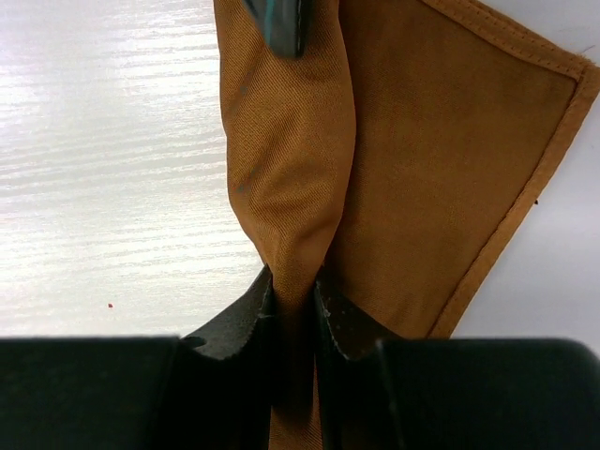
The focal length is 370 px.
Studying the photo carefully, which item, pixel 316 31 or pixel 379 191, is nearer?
pixel 316 31

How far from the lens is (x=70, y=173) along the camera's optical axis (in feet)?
0.506

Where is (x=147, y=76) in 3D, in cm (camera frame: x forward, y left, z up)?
(14.7, 6.1, 6.0)

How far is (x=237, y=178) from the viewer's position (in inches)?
4.85

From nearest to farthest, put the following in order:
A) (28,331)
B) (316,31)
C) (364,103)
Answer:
(316,31), (364,103), (28,331)

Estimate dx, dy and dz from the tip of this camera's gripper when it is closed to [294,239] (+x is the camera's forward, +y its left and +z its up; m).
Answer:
(-0.033, -0.001, 0.016)

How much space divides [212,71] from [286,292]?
9.2 centimetres

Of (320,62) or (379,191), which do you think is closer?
(320,62)

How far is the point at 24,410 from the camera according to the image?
0.101 ft

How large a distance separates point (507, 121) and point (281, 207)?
96mm

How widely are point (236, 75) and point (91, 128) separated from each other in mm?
73

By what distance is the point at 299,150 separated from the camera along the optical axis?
0.115 metres

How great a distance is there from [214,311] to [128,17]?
0.410ft

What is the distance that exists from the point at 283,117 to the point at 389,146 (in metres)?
0.050

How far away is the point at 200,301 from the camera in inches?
6.29

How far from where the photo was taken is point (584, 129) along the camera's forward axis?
0.463ft

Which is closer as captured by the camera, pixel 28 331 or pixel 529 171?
pixel 529 171

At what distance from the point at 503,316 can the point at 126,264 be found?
6.44 inches

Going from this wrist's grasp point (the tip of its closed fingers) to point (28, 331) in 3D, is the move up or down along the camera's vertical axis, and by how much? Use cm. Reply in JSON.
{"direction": "down", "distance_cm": 2.8}

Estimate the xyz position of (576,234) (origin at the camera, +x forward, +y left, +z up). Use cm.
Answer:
(14.8, -11.3, -0.4)

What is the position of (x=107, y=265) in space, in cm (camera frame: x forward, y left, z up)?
(15.9, 8.4, -1.7)

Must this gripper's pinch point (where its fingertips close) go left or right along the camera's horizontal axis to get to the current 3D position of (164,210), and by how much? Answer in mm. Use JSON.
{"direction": "left", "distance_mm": 55}

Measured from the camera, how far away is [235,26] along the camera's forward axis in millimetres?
119

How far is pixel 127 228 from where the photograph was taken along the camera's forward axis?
0.157 metres

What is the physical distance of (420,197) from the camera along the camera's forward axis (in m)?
0.145

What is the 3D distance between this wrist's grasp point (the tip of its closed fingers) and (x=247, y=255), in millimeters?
22

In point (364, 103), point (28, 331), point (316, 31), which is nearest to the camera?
point (316, 31)
